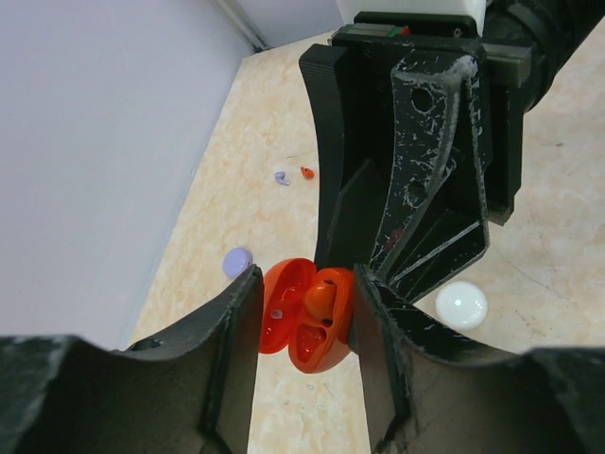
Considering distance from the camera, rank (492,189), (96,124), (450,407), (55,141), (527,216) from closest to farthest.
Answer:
(450,407)
(492,189)
(527,216)
(55,141)
(96,124)

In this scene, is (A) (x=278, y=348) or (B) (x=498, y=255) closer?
(A) (x=278, y=348)

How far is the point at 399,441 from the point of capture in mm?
74

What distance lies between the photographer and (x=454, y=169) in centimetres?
13.3

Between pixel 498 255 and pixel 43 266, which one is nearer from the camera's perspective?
pixel 498 255

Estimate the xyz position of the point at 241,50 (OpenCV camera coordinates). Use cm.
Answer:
(-15.0, -40.3, 83.8)

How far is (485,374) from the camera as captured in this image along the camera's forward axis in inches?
1.61

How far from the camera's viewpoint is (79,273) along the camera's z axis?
0.60 metres

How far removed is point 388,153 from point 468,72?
68 mm

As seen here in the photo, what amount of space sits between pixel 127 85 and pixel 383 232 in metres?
0.65

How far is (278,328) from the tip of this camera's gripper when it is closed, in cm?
3.2

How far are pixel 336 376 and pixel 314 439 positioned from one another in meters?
0.07

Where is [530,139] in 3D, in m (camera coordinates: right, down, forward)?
(0.251, -0.099, 0.410)

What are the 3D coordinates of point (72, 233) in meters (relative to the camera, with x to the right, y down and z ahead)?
(-0.377, 0.009, 0.586)

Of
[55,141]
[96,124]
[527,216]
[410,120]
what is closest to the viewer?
[410,120]

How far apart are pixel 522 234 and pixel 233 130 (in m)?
0.56

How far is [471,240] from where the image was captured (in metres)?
0.16

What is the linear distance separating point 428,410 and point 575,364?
30 millimetres

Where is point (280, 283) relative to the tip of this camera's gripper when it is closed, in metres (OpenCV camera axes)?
(-0.012, 0.004, 0.007)

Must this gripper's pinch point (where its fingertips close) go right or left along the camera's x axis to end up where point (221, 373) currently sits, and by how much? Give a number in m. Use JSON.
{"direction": "left", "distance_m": 0.018}

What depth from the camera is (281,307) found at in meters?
0.16

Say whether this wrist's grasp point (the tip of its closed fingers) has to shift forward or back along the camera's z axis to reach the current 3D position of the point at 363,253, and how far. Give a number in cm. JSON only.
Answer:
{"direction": "forward", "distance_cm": 3.6}

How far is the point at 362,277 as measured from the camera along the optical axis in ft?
0.42

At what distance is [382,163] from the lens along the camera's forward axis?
0.556ft

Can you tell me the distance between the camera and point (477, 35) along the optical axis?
11.4 cm

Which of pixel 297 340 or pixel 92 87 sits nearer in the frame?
pixel 297 340

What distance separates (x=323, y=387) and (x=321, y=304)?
0.32m
